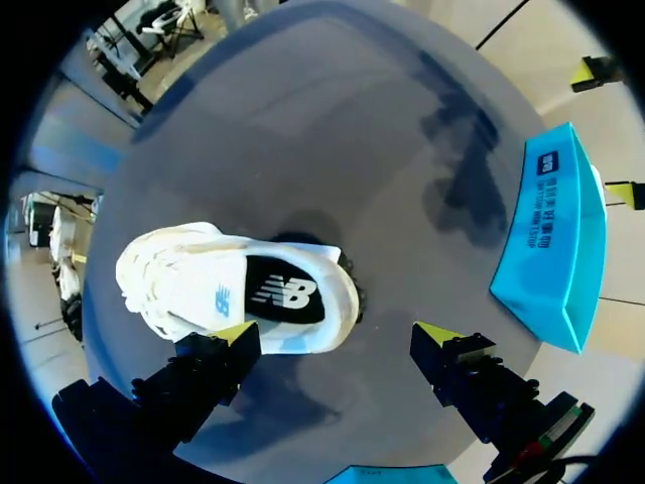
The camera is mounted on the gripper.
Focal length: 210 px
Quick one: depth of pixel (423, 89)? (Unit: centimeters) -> about 25.4 centimeters
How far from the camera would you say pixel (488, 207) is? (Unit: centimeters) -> about 26.5 centimeters
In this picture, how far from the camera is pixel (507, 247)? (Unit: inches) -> about 10.4 inches
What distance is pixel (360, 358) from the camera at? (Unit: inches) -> about 9.5 inches
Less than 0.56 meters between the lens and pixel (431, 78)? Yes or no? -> yes
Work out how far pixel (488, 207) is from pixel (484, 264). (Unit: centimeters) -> about 9.0 centimeters
